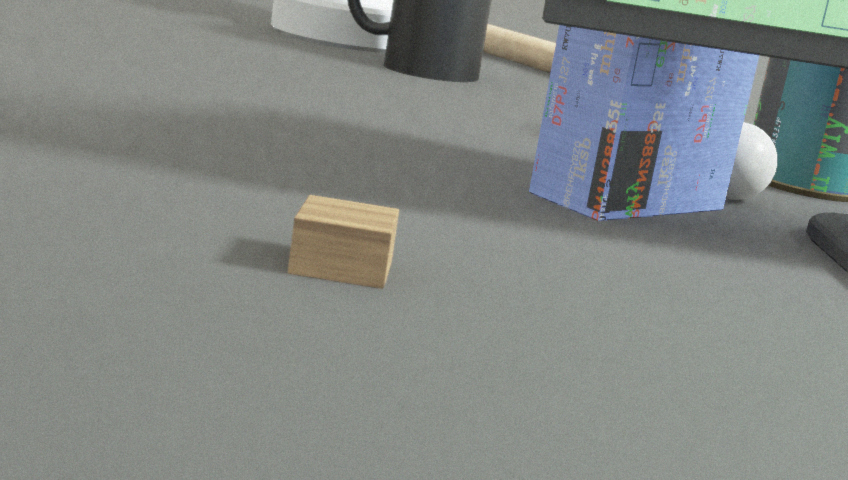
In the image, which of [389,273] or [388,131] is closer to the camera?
[389,273]

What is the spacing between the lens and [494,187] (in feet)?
1.72

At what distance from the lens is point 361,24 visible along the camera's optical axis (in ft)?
2.77

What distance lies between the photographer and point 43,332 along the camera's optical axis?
0.966ft

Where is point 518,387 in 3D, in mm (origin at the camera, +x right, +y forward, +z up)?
(26, 306, -40)

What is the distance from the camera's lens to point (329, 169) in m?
0.51

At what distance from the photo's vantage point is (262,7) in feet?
3.62

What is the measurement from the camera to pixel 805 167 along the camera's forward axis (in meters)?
0.61

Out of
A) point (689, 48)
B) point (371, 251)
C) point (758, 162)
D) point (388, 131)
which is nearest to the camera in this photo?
point (371, 251)

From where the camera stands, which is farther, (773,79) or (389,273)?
(773,79)

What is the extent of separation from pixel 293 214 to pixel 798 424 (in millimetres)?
207

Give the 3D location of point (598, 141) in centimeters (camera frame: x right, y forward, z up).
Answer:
(7.6, 48.9, 4.3)

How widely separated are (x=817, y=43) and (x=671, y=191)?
11.1cm

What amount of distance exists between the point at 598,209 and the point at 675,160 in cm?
5.0

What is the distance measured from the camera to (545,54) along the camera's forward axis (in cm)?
93.5

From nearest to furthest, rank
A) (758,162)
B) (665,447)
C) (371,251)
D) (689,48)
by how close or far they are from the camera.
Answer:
(665,447)
(371,251)
(689,48)
(758,162)

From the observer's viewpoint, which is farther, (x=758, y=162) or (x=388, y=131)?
(x=388, y=131)

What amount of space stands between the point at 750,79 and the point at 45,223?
1.079 feet

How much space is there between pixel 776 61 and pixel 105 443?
1.573ft

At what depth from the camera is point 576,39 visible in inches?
19.48

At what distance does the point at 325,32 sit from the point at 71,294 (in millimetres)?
610

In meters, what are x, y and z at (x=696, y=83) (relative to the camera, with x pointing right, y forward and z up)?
(0.123, 0.505, 0.071)

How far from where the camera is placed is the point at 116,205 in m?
0.41
